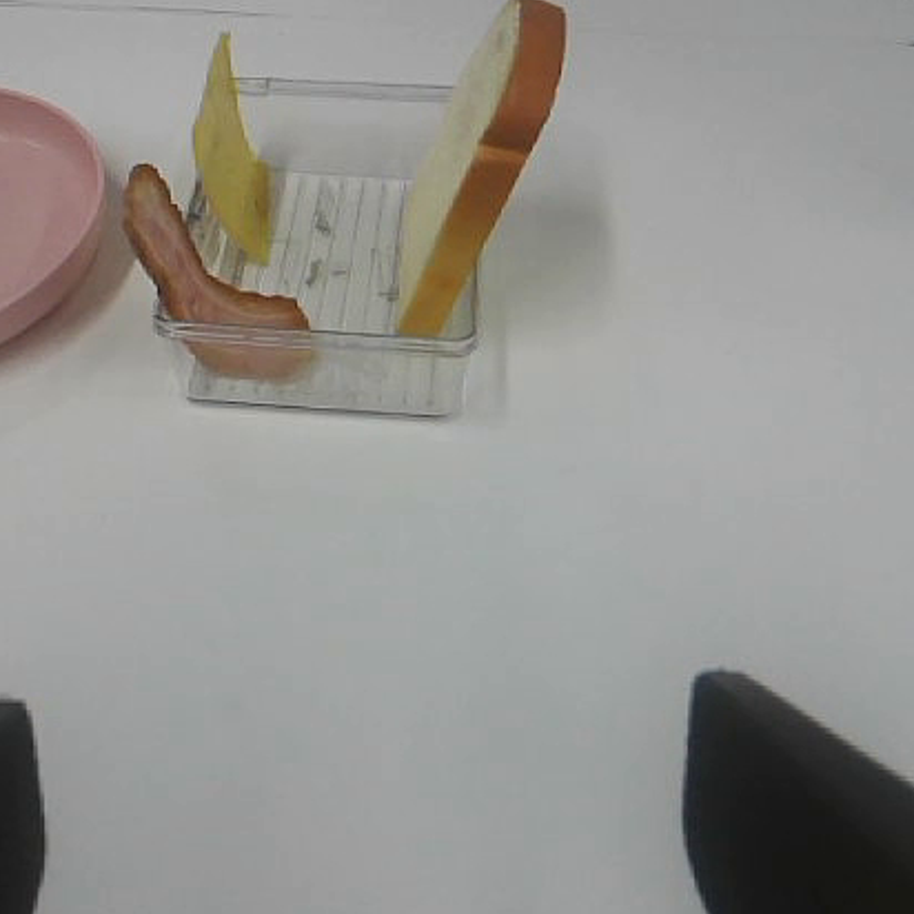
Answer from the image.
> If I nudge the bacon strip at [196, 298] horizontally to decrease its separation from the gripper, does it move left or right? Answer in JSON.
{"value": "right"}
> Keeping the bacon strip at [196, 298] visible while masking the bread at [502, 98], from which side of the image should a card slide in: left or right? Answer in JSON.
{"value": "right"}
